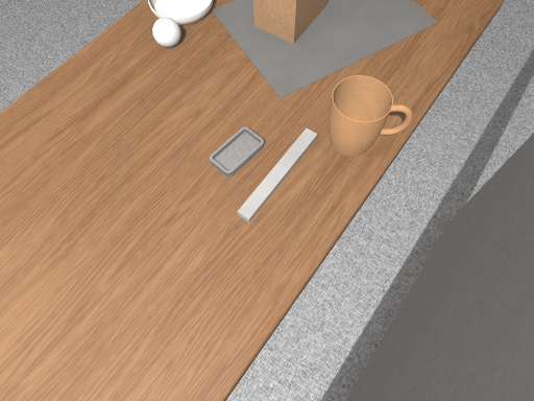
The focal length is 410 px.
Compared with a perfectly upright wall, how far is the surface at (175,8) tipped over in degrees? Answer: 90 deg
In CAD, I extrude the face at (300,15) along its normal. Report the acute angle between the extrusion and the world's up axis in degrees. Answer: 90 deg
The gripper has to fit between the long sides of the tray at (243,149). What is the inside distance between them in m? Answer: 0.036 m
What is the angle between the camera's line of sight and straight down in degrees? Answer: 27 deg
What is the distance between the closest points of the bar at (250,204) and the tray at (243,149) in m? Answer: 0.037 m
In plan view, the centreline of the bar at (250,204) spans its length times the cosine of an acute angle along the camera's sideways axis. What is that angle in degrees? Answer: 54 deg
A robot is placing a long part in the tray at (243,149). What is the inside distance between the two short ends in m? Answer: 0.072 m
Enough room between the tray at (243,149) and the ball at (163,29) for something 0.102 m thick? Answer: yes
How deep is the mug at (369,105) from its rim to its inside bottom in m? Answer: 0.090 m
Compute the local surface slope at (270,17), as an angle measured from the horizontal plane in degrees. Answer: 90 deg
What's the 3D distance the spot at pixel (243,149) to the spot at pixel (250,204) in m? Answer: 0.096 m
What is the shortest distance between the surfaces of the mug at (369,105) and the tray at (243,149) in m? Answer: 0.098 m
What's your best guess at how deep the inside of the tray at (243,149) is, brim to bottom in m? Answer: 0.008 m
